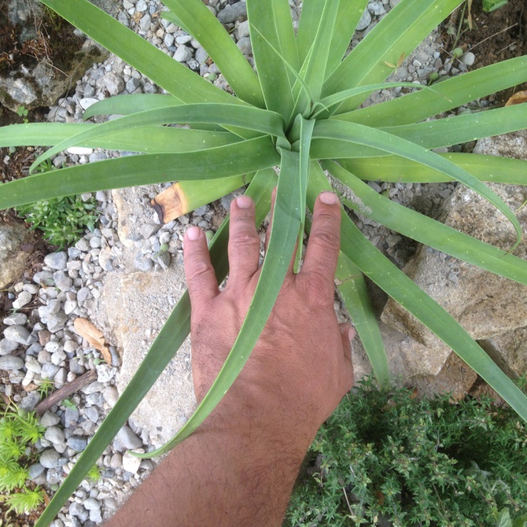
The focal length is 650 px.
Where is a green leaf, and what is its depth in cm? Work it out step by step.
Pixel: (260, 298)
Endpoints: (161, 454), (297, 155)
Apparent size = √((297 - 161)² + (454 - 155)²) = 328 px
Actual size ≈ 21.0 cm
Depth = focal length × actual size / apparent size = 650 × 21.0 / 328 = 41.6 cm
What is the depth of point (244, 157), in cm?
46.0
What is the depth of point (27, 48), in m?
0.603
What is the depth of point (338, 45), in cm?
49.7
